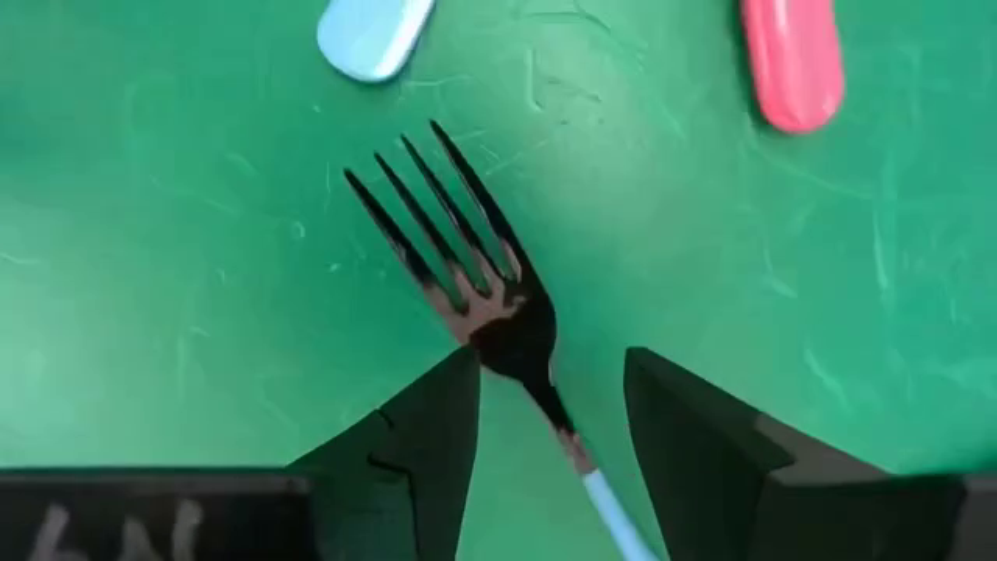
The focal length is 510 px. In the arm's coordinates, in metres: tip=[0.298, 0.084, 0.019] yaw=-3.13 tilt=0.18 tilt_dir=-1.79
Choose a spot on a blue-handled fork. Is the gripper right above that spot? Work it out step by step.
Blue-handled fork: at (507, 318)
Going straight down, the gripper lands at: (545, 344)
Offset right in the picture ≈ -0.010 m
Offset up in the picture ≈ 0.007 m
Picture right, in the arm's axes = (cos(yaw), sin(yaw)) = (cos(-3.13), sin(-3.13)) = (-1.000, -0.012)
Picture up, in the arm's axes = (-sin(yaw), cos(yaw)) = (0.012, -1.000)
Move = offset right × picture right + offset up × picture up = -0.010 × (-1.000, -0.012) + 0.007 × (0.012, -1.000) = (0.010, -0.007) m
New position = tip + move = (0.298, 0.084) + (0.010, -0.007) = (0.308, 0.077) m
Length of the move = √(0.010² + (-0.007)²) = 0.012 m
Lined up (within 0.02 m)? 0.012 < 0.02, so yes
